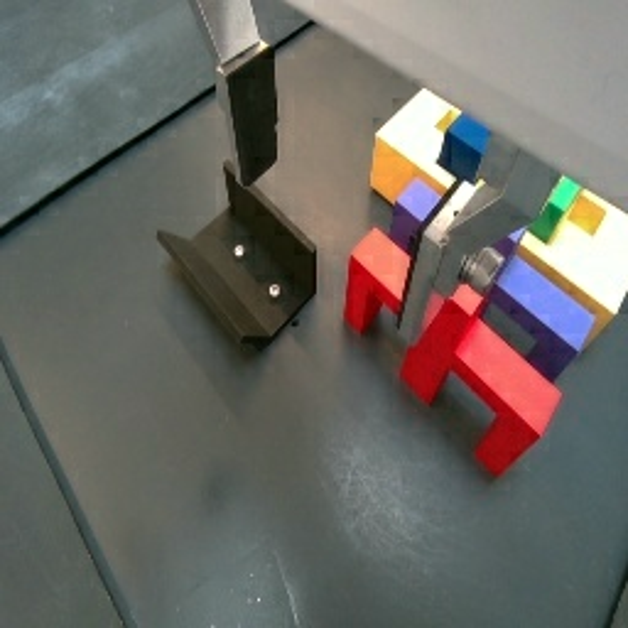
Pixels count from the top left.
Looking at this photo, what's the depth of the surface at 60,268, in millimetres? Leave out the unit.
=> 374
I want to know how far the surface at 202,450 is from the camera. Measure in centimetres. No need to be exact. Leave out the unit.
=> 30
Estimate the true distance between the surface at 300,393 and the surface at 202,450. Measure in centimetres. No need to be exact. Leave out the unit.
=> 8
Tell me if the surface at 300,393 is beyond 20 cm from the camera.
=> Yep.
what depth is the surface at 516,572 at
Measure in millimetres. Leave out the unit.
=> 262
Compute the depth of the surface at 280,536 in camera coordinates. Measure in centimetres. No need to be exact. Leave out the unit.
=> 27
